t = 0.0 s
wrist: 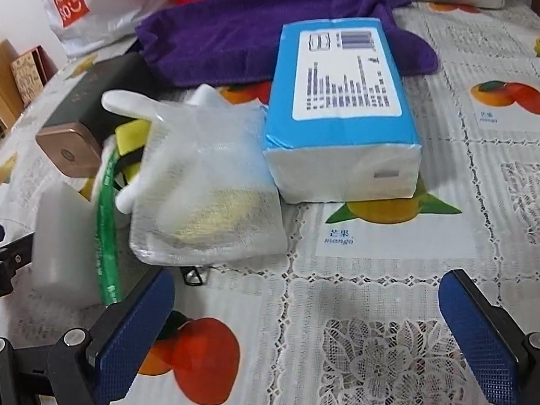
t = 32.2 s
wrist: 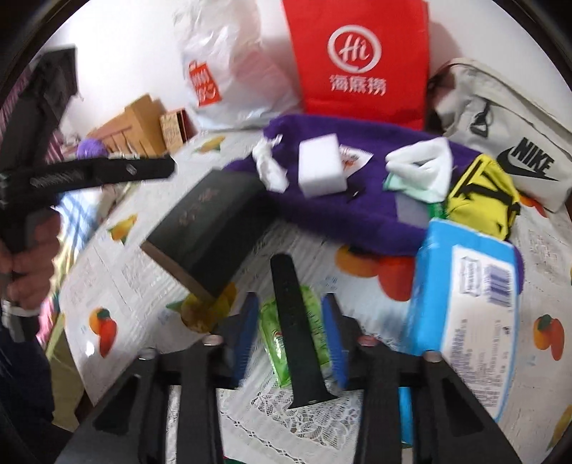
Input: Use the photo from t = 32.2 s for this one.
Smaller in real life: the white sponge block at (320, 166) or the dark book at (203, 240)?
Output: the white sponge block
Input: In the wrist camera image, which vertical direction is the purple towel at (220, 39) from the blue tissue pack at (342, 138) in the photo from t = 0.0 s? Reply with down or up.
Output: up
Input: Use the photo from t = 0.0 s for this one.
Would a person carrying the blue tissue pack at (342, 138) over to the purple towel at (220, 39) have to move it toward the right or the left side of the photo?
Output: left
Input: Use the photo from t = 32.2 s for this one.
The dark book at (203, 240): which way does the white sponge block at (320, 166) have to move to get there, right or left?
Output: left
